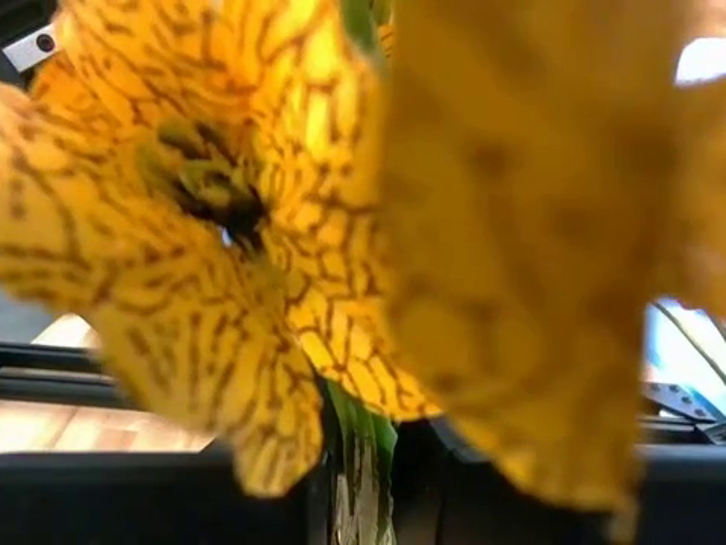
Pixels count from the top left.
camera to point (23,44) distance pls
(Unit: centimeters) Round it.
17 centimeters
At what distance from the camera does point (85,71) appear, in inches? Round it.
2 inches
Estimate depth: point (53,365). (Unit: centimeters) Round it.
49 centimeters
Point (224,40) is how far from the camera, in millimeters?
59 millimeters
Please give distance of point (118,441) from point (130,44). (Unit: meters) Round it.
0.45 meters
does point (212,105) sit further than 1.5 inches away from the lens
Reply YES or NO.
YES
